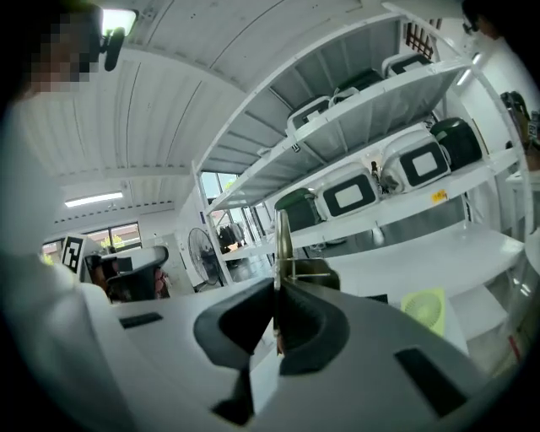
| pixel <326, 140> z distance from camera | 59.1 centimeters |
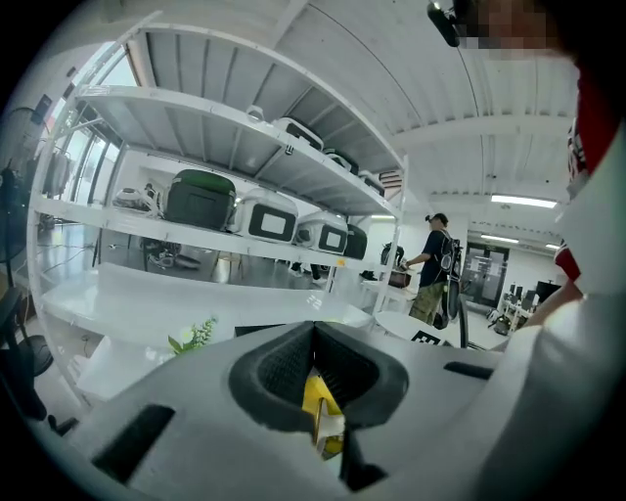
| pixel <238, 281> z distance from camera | 221.5 centimeters |
